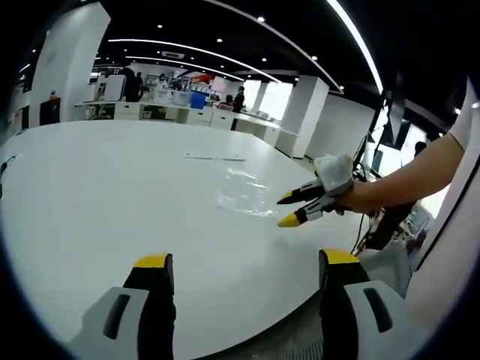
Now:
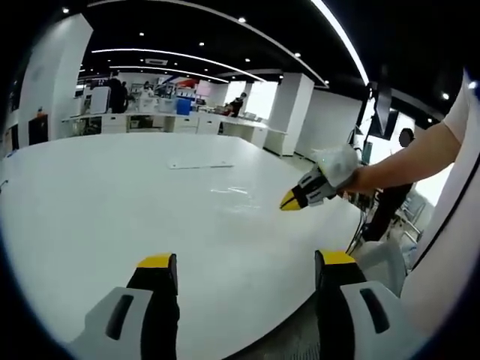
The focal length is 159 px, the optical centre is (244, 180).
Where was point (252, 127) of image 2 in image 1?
[265, 126]
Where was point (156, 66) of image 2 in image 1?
[172, 59]
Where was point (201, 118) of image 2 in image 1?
[214, 114]
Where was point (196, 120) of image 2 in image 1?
[209, 115]
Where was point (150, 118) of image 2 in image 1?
[163, 110]
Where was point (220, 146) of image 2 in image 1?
[233, 141]
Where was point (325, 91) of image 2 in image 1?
[340, 97]
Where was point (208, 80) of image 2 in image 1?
[223, 77]
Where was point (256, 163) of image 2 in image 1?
[268, 160]
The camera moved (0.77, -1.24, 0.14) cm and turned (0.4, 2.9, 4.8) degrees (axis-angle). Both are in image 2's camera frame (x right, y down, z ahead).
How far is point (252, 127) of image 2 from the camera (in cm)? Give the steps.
Same point in image 1: (265, 126)
Lens distortion: small
Without the rotation = (265, 126) rotated by (-0.4, -2.9, -4.8) degrees = (252, 126)
Disparity in y = 126 − 127 = -1 px, too small to triangulate
Depth ≈ 300.9 cm
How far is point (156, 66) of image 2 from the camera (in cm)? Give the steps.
Same point in image 1: (172, 59)
Lens distortion: too large to triangulate
Depth ≈ 439.6 cm
